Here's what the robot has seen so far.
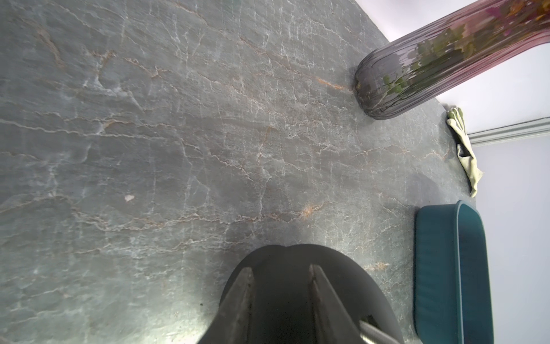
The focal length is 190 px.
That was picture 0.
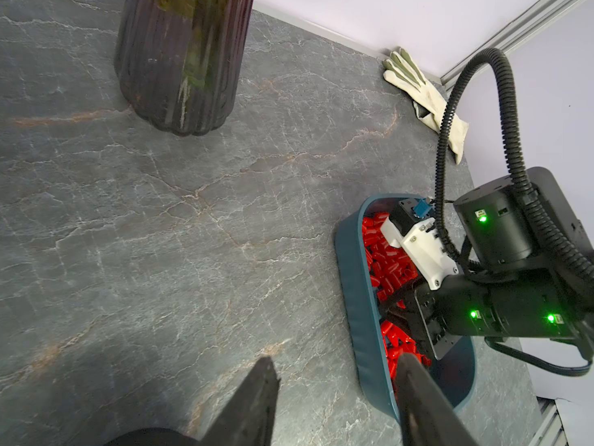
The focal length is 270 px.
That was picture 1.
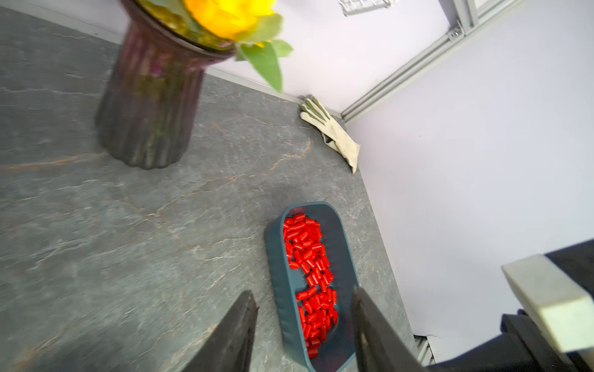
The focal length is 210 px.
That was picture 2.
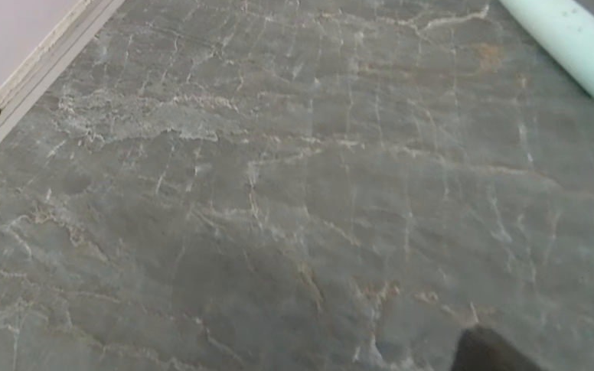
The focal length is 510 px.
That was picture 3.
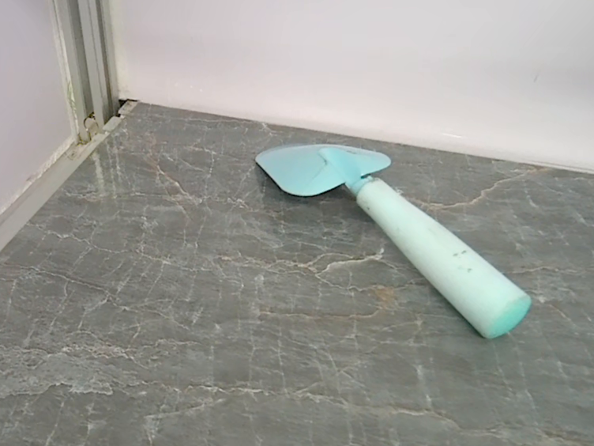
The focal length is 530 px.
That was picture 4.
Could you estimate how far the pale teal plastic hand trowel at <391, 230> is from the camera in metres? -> Approximately 0.315m.
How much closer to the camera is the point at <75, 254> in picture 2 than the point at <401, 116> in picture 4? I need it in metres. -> 0.231m.
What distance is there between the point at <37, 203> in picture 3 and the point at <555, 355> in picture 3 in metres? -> Approximately 0.220m.
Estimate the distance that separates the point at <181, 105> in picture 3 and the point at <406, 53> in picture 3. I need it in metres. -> Approximately 0.126m.
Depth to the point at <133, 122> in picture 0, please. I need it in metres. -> Approximately 0.146m.
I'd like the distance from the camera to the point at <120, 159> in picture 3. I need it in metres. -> Approximately 0.256m.
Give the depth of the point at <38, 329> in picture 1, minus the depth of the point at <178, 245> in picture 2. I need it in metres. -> -0.065m.
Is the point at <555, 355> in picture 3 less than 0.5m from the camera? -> Yes.
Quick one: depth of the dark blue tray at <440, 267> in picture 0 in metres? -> Approximately 0.307m.
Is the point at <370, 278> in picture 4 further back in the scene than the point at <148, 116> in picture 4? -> No.
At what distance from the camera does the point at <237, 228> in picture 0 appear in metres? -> Approximately 0.180m.
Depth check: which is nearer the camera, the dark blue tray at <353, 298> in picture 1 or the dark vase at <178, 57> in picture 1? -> The dark vase.
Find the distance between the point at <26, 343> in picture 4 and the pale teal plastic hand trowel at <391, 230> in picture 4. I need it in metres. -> Approximately 0.203m.
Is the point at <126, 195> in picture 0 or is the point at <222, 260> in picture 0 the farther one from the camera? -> The point at <222, 260> in picture 0.
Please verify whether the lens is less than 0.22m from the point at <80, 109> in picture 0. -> Yes.
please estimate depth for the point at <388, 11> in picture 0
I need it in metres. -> Approximately 0.378m.
